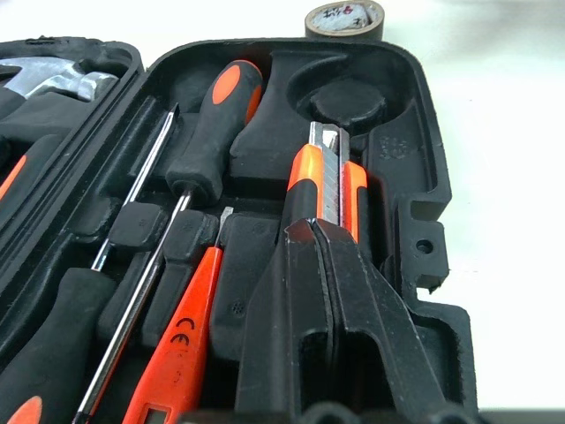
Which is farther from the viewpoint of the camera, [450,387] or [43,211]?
[43,211]

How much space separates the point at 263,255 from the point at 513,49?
0.201m

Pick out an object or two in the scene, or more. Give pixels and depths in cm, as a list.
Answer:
- orange-black utility knife (328, 181): 12.2 cm
- orange tester pen (181, 340): 10.4 cm

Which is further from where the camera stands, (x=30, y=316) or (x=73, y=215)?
(x=73, y=215)

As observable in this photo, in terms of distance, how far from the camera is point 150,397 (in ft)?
0.312

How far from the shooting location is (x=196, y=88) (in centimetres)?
18.6

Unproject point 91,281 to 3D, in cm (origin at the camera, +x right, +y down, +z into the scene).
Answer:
(-6.4, 2.3, 11.6)

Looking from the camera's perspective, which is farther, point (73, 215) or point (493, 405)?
point (73, 215)

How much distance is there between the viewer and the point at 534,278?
12.3cm

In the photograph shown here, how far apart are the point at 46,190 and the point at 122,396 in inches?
3.26

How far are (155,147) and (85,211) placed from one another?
0.140ft

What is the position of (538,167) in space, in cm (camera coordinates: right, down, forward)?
(11.3, -2.1, 15.1)

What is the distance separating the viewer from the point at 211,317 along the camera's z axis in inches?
4.21

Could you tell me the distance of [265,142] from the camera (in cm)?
14.5

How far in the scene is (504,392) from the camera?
0.104 meters

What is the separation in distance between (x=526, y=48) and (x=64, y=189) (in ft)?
0.835

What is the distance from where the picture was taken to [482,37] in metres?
0.214

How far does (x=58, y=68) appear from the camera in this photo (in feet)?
0.647
